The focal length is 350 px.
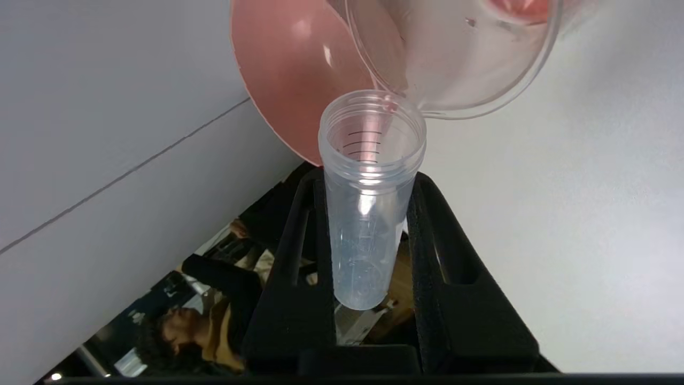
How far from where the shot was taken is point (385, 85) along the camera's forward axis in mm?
205

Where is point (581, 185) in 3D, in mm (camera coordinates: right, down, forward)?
(167, -3, 235)

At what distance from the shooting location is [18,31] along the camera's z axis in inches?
8.36

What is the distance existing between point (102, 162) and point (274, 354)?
1.173ft

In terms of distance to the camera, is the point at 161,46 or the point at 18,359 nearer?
the point at 161,46

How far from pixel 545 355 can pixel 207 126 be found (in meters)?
0.48

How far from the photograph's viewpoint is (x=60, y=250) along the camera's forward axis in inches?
14.89

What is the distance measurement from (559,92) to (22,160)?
0.40m

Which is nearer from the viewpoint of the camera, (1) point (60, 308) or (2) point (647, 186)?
(2) point (647, 186)

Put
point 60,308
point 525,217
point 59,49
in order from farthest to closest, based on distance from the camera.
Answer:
point 60,308, point 525,217, point 59,49

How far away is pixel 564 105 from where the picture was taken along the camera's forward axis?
212 millimetres

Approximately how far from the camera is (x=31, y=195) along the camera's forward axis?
11.88 inches

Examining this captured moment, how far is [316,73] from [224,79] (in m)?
0.15

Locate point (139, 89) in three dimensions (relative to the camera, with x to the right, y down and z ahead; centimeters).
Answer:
(-18.3, -9.2, 31.4)

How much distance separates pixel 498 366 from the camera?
0.210 feet

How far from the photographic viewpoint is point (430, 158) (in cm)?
32.1

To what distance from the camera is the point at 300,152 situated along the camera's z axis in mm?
307
